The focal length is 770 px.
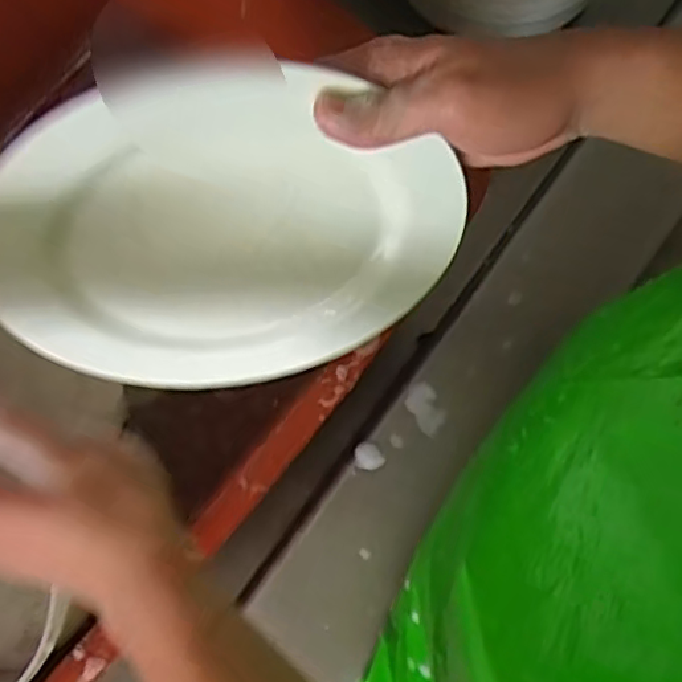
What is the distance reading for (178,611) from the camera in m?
0.32

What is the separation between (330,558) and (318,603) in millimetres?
34

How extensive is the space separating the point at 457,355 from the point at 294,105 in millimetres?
321

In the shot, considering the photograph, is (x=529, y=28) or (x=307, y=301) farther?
(x=529, y=28)

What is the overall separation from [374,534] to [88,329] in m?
0.27

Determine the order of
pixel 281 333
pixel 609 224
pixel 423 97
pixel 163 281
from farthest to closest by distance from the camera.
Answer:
1. pixel 609 224
2. pixel 281 333
3. pixel 163 281
4. pixel 423 97

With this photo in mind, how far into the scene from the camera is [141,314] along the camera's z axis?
1.400ft

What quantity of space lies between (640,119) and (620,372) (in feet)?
0.39

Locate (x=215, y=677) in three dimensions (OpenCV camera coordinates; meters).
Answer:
(-0.052, 0.138, 0.312)

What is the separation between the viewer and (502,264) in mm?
611

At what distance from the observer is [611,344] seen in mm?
326

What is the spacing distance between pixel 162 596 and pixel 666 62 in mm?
301

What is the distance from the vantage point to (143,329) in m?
0.44

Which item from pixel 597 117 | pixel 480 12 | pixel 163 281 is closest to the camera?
pixel 597 117

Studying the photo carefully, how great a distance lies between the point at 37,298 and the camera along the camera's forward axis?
0.39 m

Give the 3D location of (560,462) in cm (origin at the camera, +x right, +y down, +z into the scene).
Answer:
(8.7, 4.8, 30.6)

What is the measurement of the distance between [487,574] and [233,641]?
113 millimetres

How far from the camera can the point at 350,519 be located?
0.58m

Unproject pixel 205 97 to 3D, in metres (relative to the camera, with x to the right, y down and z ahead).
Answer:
(-0.054, -0.097, 0.306)

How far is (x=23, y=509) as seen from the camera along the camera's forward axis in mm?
286

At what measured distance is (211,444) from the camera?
0.65 meters

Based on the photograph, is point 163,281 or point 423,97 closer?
point 423,97

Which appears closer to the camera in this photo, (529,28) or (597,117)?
(597,117)
